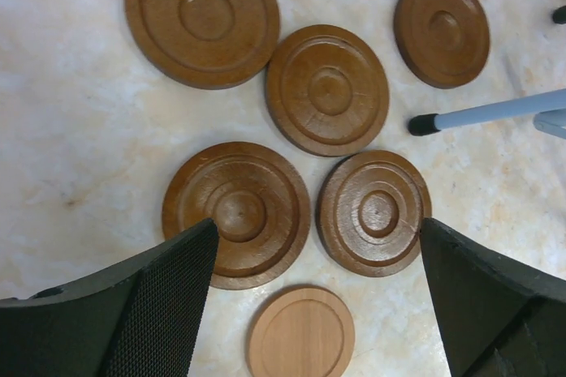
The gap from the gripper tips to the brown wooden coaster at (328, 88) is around 173 mm.
